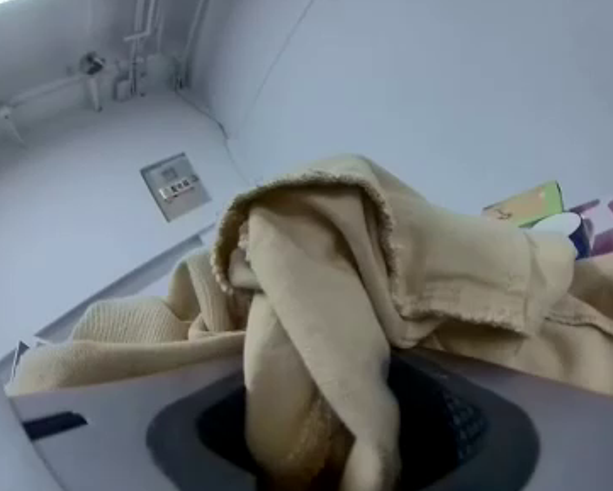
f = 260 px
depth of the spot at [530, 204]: 36 cm
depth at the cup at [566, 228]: 22 cm
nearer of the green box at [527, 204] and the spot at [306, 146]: the green box at [527, 204]
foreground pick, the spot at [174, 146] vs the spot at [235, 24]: the spot at [235, 24]
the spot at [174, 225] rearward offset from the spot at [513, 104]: 133 cm
